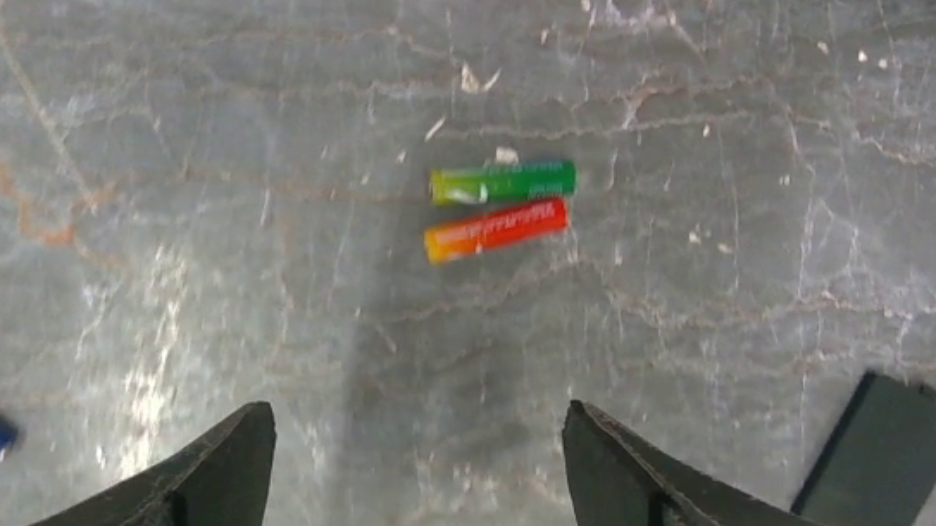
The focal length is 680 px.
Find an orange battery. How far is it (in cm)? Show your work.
Position in the image: (469, 237)
Opposite edges: (427, 247), (565, 212)
Apparent size = √((565 − 427)² + (247 − 212)²) = 142 px
True size ≈ 4.2 cm
Depth = focal length × true size / apparent size = 680 × 4.2 / 142 = 20.1 cm
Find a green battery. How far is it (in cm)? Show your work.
Position in the image: (538, 180)
Opposite edges: (431, 190), (575, 176)
Apparent size = √((575 − 431)² + (190 − 176)²) = 145 px
True size ≈ 4.2 cm
Depth = focal length × true size / apparent size = 680 × 4.2 / 145 = 19.7 cm
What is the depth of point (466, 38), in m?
0.200
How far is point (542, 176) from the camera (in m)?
0.196
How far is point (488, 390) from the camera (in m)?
0.211
